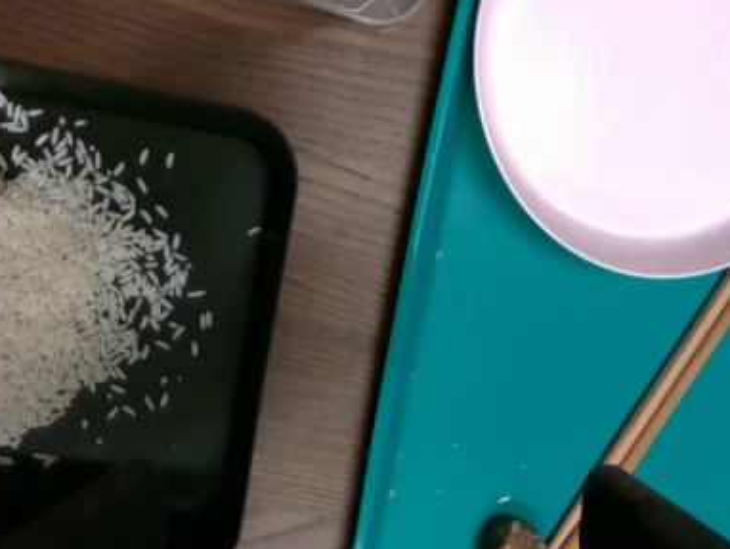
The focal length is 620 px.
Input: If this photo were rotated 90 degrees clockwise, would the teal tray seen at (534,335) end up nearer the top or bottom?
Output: bottom
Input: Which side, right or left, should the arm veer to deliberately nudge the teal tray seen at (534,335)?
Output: right
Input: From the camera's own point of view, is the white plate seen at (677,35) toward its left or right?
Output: right
